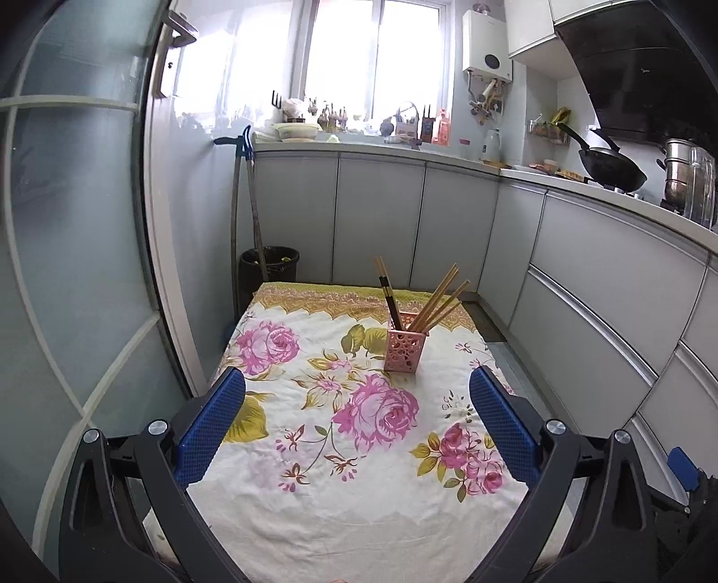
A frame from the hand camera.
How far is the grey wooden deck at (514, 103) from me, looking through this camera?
Not in the image.
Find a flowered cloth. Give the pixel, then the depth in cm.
(359, 471), 33.7 centimeters
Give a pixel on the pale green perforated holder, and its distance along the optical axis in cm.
Not in view.
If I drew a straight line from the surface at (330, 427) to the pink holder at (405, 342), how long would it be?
20.8 centimeters.
